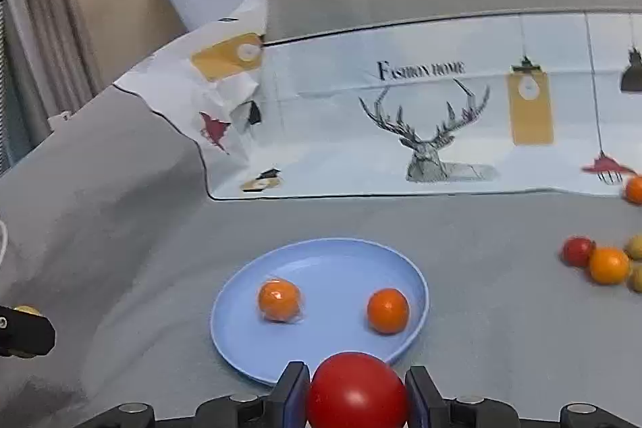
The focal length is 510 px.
Input: Is it correct to say that the red fruit seen at [578, 250] sits nearer to the camera than the red tomato seen at [357, 402]?
A: no
B: yes
Output: A
Input: If a robot wrongly reported which side of the red tomato seen at [357, 402] the red fruit seen at [578, 250] is on, what did it report, right or left?
A: right
B: left
Output: B
Input: To set a cup down right next to the red fruit seen at [578, 250], which side of the image should it go on, right or left?
A: right
B: left
Output: A
Input: Applying a synthetic depth-of-field filter focused right near the lens, which would lose more detail, the red tomato seen at [357, 402] or the red fruit seen at [578, 250]?
A: the red fruit
B: the red tomato
Output: A
